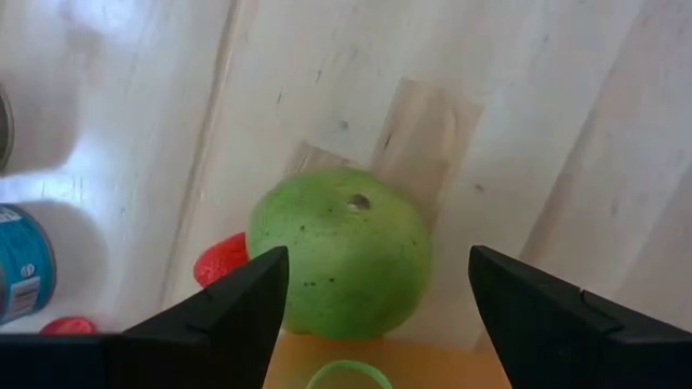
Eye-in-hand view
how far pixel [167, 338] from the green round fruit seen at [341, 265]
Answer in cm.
7.5 cm
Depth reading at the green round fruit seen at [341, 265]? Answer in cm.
12.2 cm
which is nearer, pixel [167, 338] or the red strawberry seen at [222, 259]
pixel [167, 338]
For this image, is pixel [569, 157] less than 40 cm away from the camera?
yes
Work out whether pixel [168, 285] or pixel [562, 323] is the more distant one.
pixel [168, 285]
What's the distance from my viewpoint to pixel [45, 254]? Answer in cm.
24.0 cm
